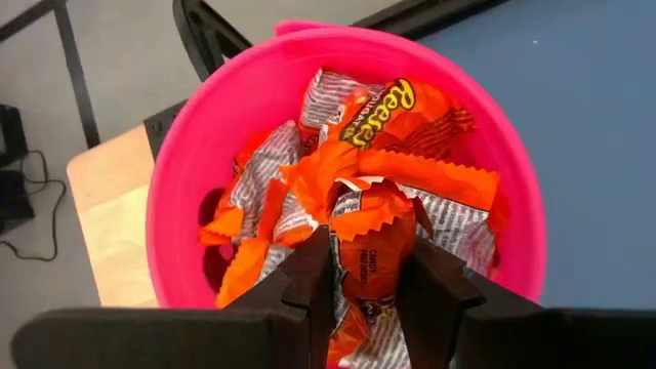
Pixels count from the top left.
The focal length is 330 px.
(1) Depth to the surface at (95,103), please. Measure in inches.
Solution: about 52.7 inches
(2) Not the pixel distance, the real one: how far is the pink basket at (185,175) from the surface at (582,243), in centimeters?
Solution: about 21.9 centimeters
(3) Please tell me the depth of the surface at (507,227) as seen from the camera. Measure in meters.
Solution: about 0.119 meters
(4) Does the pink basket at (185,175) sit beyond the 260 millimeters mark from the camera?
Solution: no
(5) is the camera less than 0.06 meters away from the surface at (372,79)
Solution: no
